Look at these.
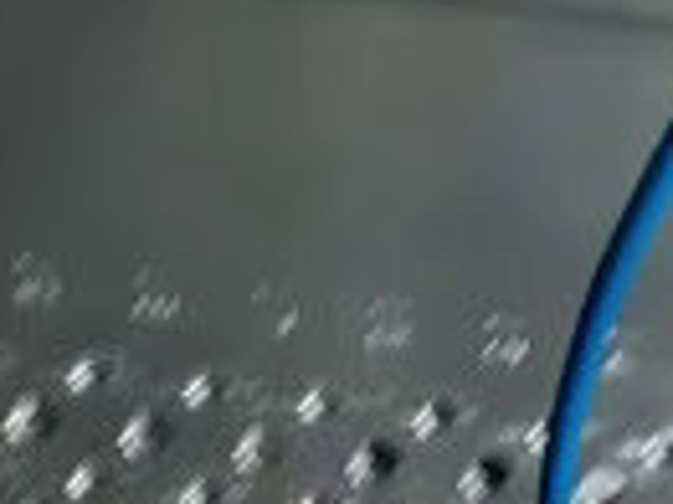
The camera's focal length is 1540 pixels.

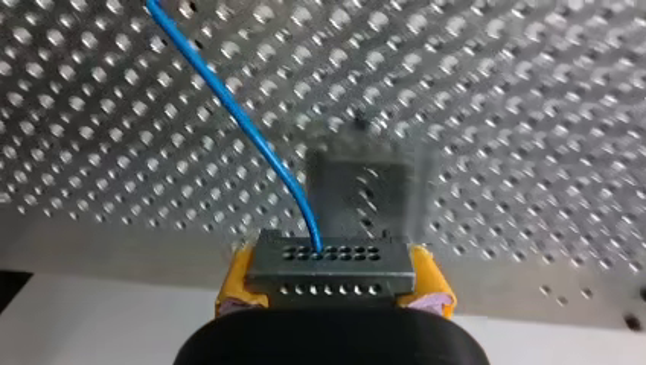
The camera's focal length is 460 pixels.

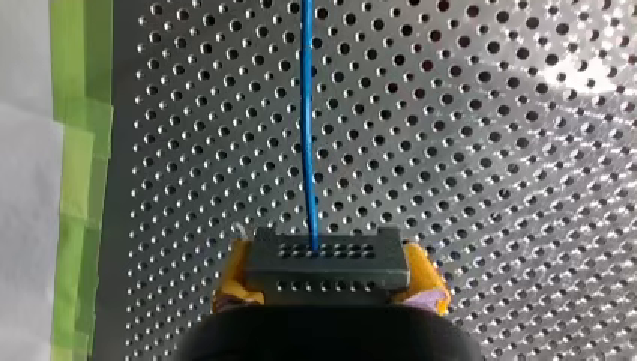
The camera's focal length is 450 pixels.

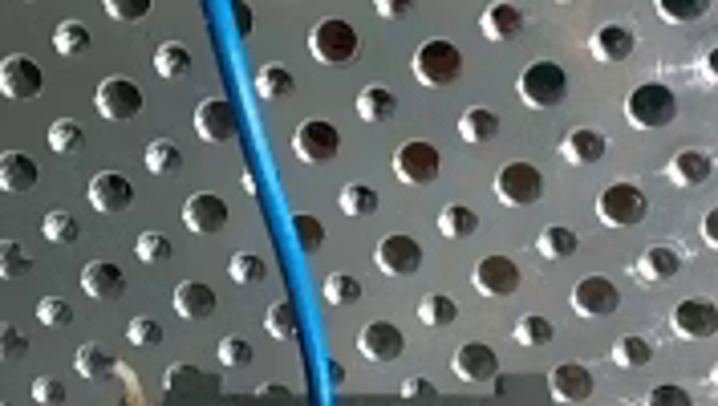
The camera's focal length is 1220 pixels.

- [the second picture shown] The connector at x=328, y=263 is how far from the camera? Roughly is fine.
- 12 cm
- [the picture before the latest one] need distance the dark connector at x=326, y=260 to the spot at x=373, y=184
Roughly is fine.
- 24 cm
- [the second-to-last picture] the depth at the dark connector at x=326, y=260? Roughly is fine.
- 12 cm
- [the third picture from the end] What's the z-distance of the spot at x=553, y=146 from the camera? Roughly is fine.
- 27 cm
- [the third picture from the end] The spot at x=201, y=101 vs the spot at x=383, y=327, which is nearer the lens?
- the spot at x=383, y=327
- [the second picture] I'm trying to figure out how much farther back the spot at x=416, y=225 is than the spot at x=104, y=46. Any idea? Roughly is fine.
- 5 cm
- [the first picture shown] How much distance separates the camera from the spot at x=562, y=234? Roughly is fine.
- 26 cm
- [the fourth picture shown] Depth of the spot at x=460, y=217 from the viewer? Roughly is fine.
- 25 cm
